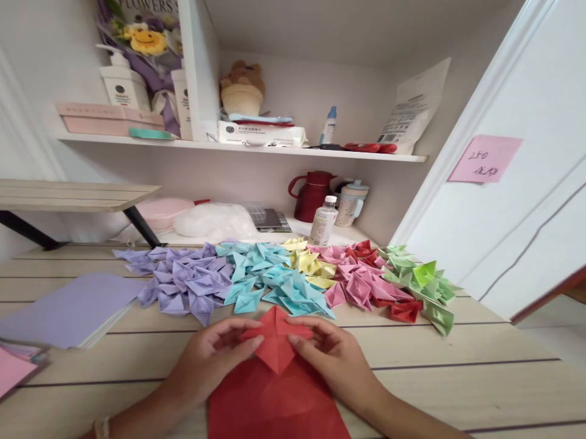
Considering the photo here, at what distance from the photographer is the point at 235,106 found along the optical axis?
0.541m

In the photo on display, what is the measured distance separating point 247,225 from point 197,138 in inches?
13.44

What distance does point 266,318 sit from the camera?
0.276 meters

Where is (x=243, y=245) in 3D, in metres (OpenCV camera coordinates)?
(-0.119, 0.080, 0.448)

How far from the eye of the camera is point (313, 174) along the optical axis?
753mm

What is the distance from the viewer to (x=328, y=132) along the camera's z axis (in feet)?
2.071

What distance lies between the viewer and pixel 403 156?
20.00 inches

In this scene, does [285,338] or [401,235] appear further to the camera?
[401,235]

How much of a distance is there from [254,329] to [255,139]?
61.3 cm

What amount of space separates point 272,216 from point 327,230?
0.974 ft

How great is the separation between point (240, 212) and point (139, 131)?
0.386 m

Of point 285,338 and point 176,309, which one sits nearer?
point 285,338

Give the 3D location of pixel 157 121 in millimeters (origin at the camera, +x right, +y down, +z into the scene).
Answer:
(-336, -325, 441)

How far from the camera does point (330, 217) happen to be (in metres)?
0.561

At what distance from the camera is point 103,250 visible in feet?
1.549

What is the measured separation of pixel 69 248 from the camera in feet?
1.505

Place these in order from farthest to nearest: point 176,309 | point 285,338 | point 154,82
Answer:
point 154,82, point 176,309, point 285,338

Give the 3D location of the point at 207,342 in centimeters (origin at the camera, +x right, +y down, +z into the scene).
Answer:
(-10.4, 19.6, 22.8)

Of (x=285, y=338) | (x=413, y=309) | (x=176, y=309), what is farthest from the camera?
(x=413, y=309)

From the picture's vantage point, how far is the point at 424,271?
42.6 centimetres

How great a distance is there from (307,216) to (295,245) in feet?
0.997

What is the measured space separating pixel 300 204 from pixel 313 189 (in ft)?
0.324

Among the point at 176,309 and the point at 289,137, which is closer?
the point at 176,309
